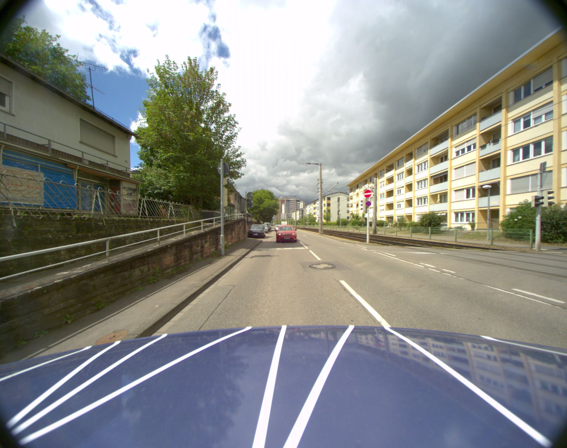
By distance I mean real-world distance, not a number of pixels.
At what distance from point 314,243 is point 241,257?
823 centimetres

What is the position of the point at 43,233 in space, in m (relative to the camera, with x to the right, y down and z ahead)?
(-5.68, 0.18, 4.69)

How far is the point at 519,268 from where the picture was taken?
6663mm

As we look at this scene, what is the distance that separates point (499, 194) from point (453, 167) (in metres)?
7.35

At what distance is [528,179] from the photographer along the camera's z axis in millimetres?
16610

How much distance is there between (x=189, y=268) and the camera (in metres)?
6.77

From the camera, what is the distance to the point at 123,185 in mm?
13769

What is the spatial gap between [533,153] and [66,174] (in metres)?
37.0

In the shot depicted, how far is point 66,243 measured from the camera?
5.17m

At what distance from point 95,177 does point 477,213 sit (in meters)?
33.2

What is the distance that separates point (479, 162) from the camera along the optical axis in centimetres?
2069

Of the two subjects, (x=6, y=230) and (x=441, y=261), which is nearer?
(x=6, y=230)

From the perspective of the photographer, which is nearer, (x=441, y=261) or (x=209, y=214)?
(x=441, y=261)

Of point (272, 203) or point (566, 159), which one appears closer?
point (566, 159)

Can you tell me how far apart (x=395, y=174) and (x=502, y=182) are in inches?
813

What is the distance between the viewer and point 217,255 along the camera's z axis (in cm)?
954

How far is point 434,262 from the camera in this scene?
25.7 feet

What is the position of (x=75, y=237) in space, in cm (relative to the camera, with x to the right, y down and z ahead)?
(-564, 30, 537)

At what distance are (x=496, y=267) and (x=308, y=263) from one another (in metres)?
6.37

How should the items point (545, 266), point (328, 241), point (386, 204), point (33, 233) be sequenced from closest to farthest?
point (33, 233) < point (545, 266) < point (328, 241) < point (386, 204)

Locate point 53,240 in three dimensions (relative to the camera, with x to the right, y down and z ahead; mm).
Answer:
(-5669, 342, 4892)

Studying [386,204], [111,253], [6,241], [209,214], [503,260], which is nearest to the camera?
[6,241]

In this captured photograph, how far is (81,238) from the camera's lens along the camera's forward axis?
554 cm
